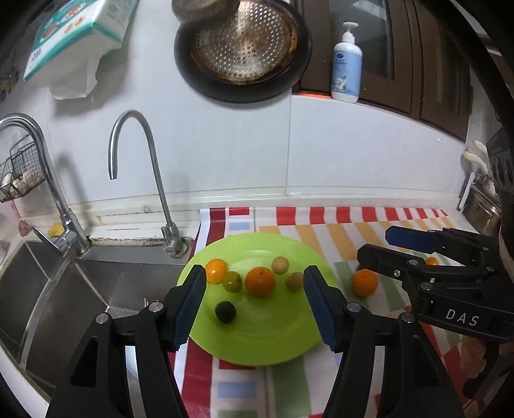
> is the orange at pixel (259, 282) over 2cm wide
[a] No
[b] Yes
b
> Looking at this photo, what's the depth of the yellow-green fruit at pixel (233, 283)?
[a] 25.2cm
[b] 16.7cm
a
